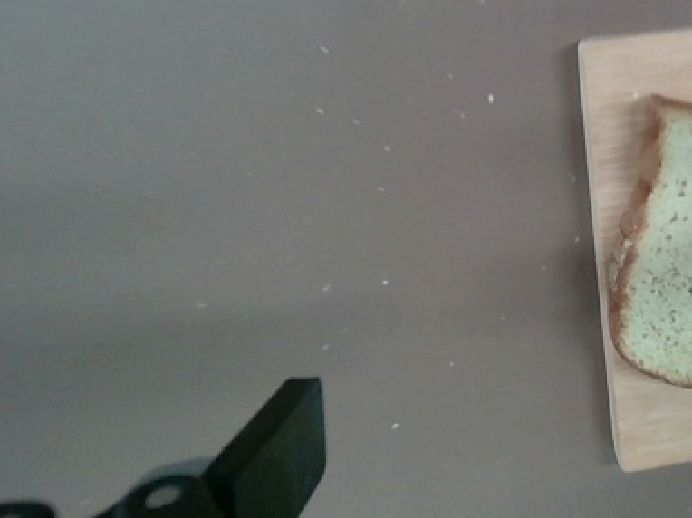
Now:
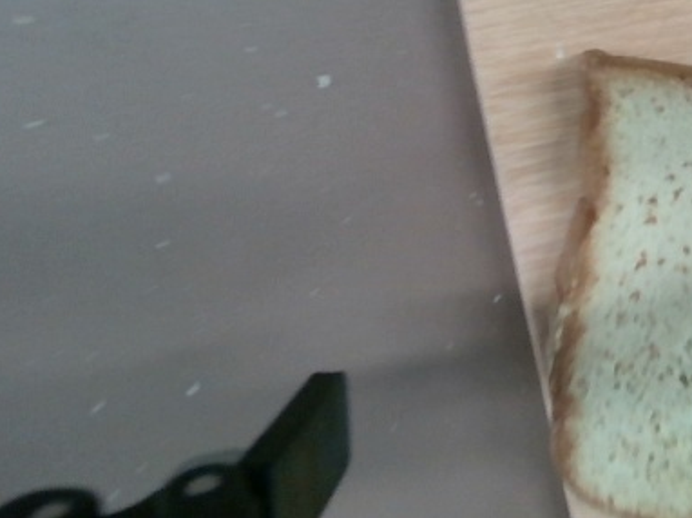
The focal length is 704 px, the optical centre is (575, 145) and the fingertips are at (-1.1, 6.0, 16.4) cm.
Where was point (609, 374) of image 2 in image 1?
[649, 283]
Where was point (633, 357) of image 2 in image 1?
[663, 274]
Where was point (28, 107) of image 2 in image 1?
[318, 100]
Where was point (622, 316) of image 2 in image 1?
[659, 249]
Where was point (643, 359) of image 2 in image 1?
[669, 276]
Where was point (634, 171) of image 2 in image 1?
[675, 165]
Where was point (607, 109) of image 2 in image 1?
[663, 129]
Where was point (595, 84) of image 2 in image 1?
[658, 114]
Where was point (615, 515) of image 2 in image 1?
[642, 373]
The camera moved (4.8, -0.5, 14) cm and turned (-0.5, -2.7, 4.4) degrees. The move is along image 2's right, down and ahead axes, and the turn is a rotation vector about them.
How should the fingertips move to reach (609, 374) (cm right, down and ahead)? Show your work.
Same point in image 1: (649, 283)
Lens distortion: small
Corrected for the turn = (649, 283) rotated by (0.5, 2.7, -4.4) degrees = (693, 270)
Shift in y = 270 - 374 = -104 px
Pixels from centre = 270 - 145 = 125 px
Depth = (focal length * move down - pixels from centre * move ahead) / shift = (704 * (-0.5) - 125 * 14) / (-104) = (-352 - 1750) / (-104) = -2102 / (-104) = 20.2 cm
Right of the camera = (x - centre x) * depth / focal length = (609 - 575) * 20.2 / 704 = 1.0 cm
Down from the camera = (y - centre y) * depth / focal length = (374 - 145) * 20.2 / 704 = 6.6 cm
From the fingertips = (right, down, depth) - fingertips = (1.0, 6.6, 20.2) - (-1.1, 6.0, 16.4) = (2.1, 0.6, 3.8) cm
Between the fingers? no
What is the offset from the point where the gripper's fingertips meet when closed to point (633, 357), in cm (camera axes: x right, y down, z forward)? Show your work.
Same point in image 1: (663, 274)
Lens distortion: small
Corrected for the turn = (663, 274) rotated by (0.5, 2.7, -4.4) degrees = (706, 260)
Shift in y = 260 - 357 = -97 px
Pixels from centre = 260 - 145 = 115 px
Depth = (focal length * move down - pixels from centre * move ahead) / shift = (704 * (-0.5) - 115 * 14) / (-97) = (-352 - 1610) / (-97) = -1962 / (-97) = 20.2 cm
Right of the camera = (x - centre x) * depth / focal length = (633 - 575) * 20.2 / 704 = 1.7 cm
Down from the camera = (y - centre y) * depth / focal length = (357 - 145) * 20.2 / 704 = 6.1 cm
From the fingertips = (right, down, depth) - fingertips = (1.7, 6.1, 20.2) - (-1.1, 6.0, 16.4) = (2.8, 0.1, 3.8) cm
Between the fingers? no
